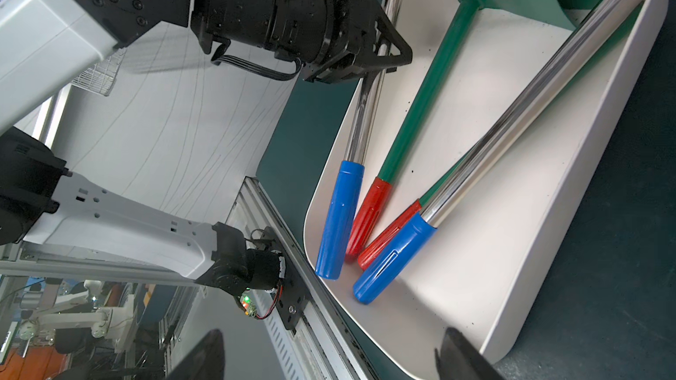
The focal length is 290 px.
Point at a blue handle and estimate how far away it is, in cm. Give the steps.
Position in the image: (415, 233)
Edge pixels: (358, 299), (425, 222)
Size in the image = √((425 − 358)² + (299 − 222)²) = 102 px
Actual size ≈ 10.6 cm
Depth = focal length × actual size ÷ size in the image = 290 × 10.6 ÷ 102 = 30.1 cm
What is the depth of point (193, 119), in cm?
64.0
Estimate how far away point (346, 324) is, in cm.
40.0
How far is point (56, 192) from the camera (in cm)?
29.2
